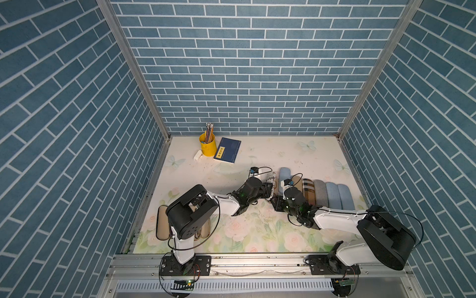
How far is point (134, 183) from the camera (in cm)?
90.7
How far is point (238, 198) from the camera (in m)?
0.730
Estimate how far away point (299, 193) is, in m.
0.691
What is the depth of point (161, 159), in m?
1.143
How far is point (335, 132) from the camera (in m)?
1.254
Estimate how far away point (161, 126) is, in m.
1.179
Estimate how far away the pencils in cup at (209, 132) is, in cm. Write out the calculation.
Edges: (209, 122), (209, 143)
Actual size ≈ 12.3 cm
Size in the image = 143 - 122 = 21 px
Focal length ≈ 180 px
Distance = focal length × actual size / size in the image = 180 × 12.3 / 21 = 105.4 cm
